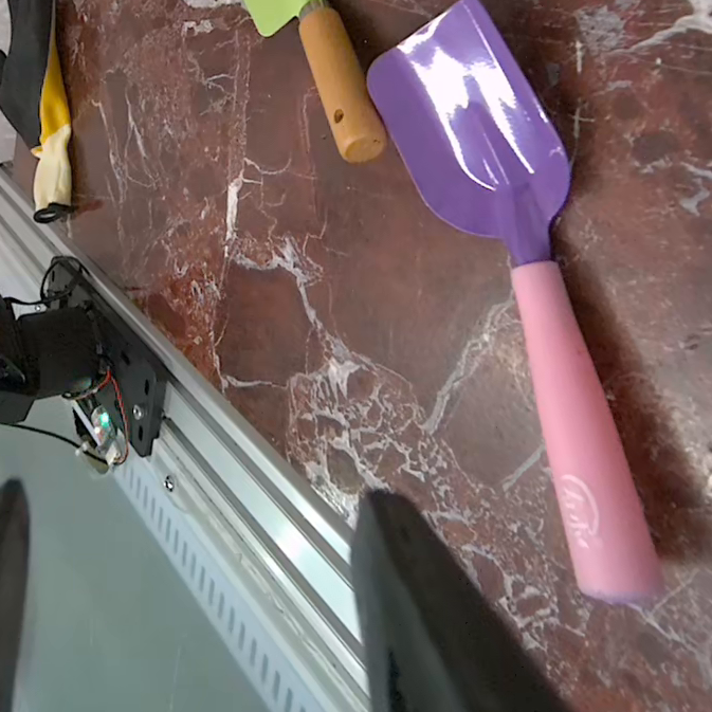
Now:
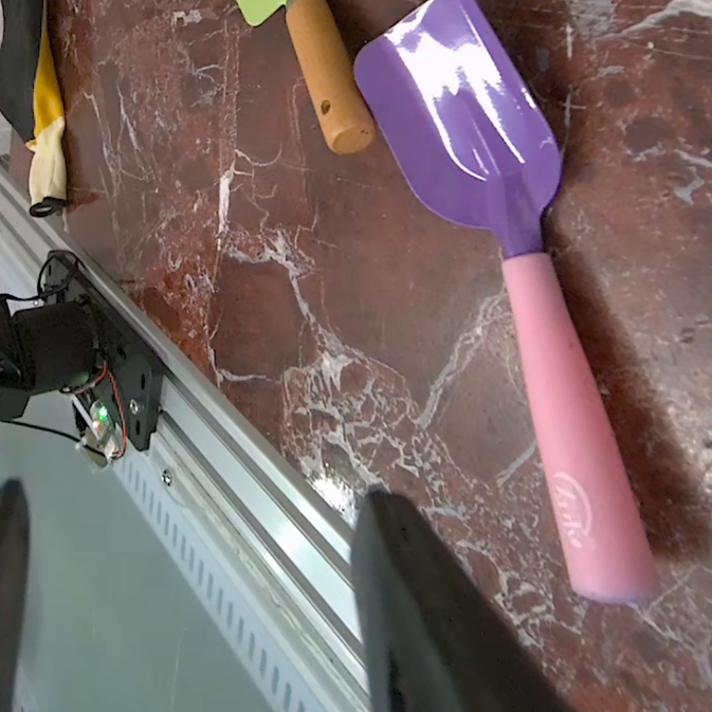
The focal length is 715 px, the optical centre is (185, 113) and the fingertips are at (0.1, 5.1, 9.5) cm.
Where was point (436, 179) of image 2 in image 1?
[446, 188]
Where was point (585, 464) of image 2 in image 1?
[592, 467]
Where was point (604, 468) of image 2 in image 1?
[610, 471]
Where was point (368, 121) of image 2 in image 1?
[380, 130]
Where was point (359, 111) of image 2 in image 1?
[371, 121]
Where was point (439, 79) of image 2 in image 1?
[451, 92]
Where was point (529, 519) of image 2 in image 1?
[534, 523]
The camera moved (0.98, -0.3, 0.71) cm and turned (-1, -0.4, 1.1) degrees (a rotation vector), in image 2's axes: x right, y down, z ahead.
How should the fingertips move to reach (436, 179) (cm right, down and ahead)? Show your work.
In image 1: (446, 188)
Lens distortion: small
Corrected for the turn = (446, 188) rotated by (1, 0.4, -1.1) degrees = (453, 171)
Parallax in x = 453 - 436 = 17 px
Pixels from centre = 453 - 185 = 268 px
Depth = (focal length * move right - pixels from centre * move ahead) / parallax = (715 * 0.98 - 268 * 0.71) / 17 = (700.7 - 190.28) / 17 = 510.42 / 17 = 30.0 cm
Right of the camera ≈ 10.6 cm
Down from the camera ≈ 2.6 cm
From the fingertips = (right, down, depth) - fingertips = (10.6, 2.6, 30.0) - (0.1, 5.1, 9.5) = (10.5, -2.5, 20.5) cm
Between the fingers? no
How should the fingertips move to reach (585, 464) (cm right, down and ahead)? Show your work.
In image 1: (592, 467)
Lens distortion: small
Corrected for the turn = (592, 467) rotated by (1, 0.4, -1.1) degrees = (602, 445)
Parallax in y = 445 - 464 = -19 px
Pixels from centre = 445 - 113 = 332 px
Depth = (focal length * move down - pixels from centre * move ahead) / parallax = (715 * (-0.3) - 332 * 0.71) / (-19) = (-214.5 - 235.72) / (-19) = -450.22 / (-19) = 23.7 cm
Right of the camera ≈ 13.3 cm
Down from the camera ≈ 10.9 cm
From the fingertips = (right, down, depth) - fingertips = (13.3, 10.9, 23.7) - (0.1, 5.1, 9.5) = (13.2, 5.8, 14.2) cm
Between the fingers? no
